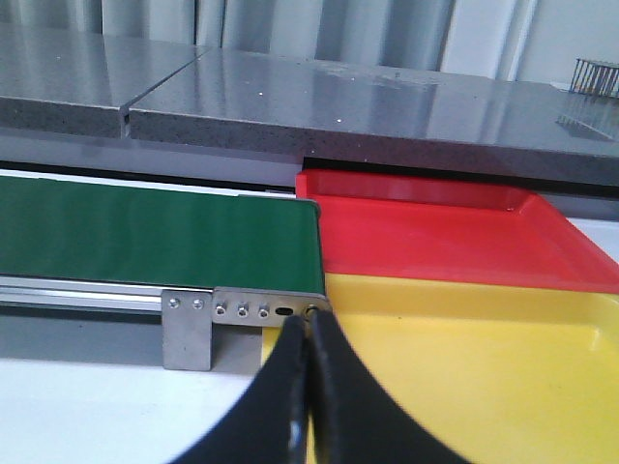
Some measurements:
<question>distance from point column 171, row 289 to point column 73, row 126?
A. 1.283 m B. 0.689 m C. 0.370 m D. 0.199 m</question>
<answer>C</answer>
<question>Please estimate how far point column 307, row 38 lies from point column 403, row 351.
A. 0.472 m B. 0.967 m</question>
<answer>B</answer>
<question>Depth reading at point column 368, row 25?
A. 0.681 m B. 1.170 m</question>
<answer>B</answer>
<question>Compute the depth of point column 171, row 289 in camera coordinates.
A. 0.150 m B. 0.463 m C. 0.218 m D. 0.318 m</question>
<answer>D</answer>
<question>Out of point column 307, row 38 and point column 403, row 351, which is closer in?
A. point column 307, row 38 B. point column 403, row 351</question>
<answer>B</answer>
